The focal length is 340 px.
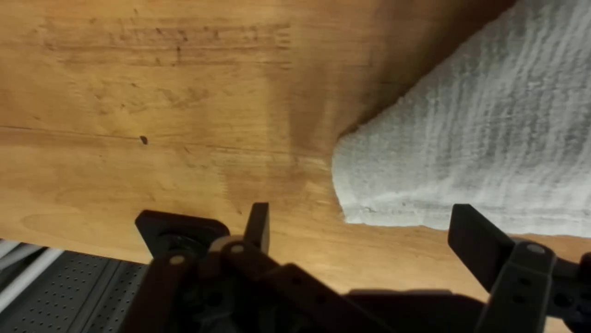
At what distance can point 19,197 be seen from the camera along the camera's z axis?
29.0 cm

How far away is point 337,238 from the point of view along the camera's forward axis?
0.229 m

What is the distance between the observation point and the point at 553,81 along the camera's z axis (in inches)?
5.24

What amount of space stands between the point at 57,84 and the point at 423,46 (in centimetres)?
20.1

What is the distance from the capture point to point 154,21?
0.523 ft

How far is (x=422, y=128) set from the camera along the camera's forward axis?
15.7 cm

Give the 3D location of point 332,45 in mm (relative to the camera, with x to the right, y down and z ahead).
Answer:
(15, -54, 147)

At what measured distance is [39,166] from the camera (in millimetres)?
255

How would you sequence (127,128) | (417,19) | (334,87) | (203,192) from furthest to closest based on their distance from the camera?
1. (203,192)
2. (127,128)
3. (334,87)
4. (417,19)

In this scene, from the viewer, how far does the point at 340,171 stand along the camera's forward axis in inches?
7.32

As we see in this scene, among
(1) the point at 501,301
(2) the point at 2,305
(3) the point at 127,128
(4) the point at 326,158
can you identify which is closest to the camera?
(1) the point at 501,301

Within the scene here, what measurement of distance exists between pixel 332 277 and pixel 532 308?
18.7cm

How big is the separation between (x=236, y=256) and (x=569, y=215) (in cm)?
16.9

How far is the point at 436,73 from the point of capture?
0.142 meters

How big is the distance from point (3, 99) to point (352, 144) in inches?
8.80

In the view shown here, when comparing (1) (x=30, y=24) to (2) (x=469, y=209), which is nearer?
(2) (x=469, y=209)

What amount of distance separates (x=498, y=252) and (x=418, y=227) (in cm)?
8.1

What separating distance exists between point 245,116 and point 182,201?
9.5cm

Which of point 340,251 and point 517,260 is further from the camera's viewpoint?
point 340,251

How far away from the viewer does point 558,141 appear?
0.484 ft

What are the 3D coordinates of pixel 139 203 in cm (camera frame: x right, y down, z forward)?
(-11.9, 2.6, 25.5)

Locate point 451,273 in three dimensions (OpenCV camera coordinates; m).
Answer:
(0.102, 0.070, 0.225)

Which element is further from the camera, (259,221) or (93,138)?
(93,138)
